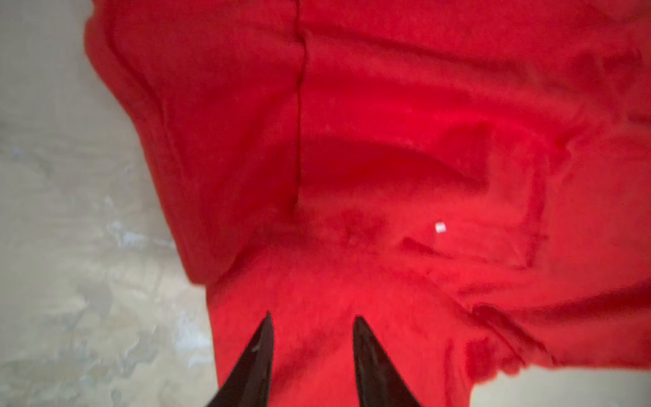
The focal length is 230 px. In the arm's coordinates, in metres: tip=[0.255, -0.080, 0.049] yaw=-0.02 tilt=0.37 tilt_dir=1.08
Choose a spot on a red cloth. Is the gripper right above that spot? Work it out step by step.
Red cloth: pixel (335, 124)
Where the gripper would land: (299, 280)
Offset right in the picture ≈ 0.019 m
Offset up in the picture ≈ 0.081 m
Picture right, in the arm's axes = (cos(yaw), sin(yaw)) = (cos(-0.02), sin(-0.02)) = (1.000, -0.020)
Picture up, in the arm's axes = (-sin(yaw), cos(yaw)) = (0.020, 1.000)
Move = offset right × picture right + offset up × picture up = 0.019 × (1.000, -0.020) + 0.081 × (0.020, 1.000) = (0.021, 0.081) m
Target = tip + move = (0.255, -0.080) + (0.021, 0.081) = (0.276, 0.001) m
Distance to move = √(0.021² + 0.081²) = 0.084 m
Lined up (within 0.02 m)? 0.084 ≥ 0.02, so no
